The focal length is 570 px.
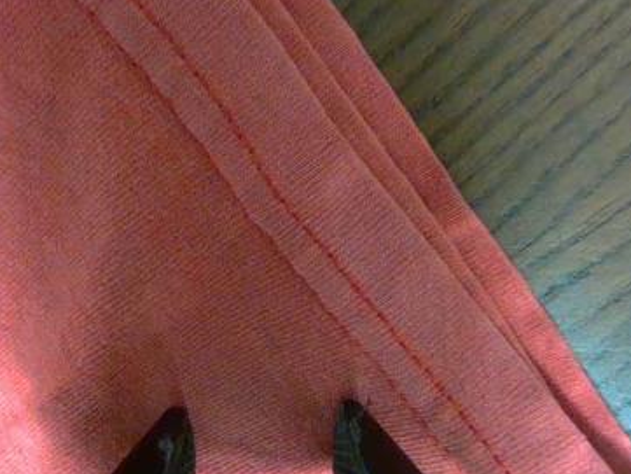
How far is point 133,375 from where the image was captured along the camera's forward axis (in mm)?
92

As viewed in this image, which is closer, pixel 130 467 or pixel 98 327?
pixel 130 467

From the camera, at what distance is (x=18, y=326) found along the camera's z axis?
0.304 ft

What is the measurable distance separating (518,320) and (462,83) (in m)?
0.037

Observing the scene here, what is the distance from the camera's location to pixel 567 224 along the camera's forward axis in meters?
0.088

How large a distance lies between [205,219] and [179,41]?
27 millimetres

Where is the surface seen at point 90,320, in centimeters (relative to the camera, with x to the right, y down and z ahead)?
(-3.7, 1.4, 9.0)

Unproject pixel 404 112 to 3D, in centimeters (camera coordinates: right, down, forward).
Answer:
(1.3, -1.8, 8.4)

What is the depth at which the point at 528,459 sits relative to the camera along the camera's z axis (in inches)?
3.67

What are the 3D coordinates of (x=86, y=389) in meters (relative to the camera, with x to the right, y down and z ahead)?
(-0.039, 0.026, 0.093)

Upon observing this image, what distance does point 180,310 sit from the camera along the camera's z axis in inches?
3.54

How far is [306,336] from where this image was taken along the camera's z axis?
0.299 feet

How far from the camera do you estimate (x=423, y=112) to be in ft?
0.281

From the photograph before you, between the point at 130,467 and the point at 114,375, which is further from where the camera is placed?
the point at 114,375

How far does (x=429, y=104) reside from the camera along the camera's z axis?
85 millimetres

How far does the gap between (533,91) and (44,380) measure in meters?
0.091

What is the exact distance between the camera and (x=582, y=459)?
0.306ft

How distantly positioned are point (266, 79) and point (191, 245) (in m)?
0.028

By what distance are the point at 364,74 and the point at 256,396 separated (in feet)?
0.176
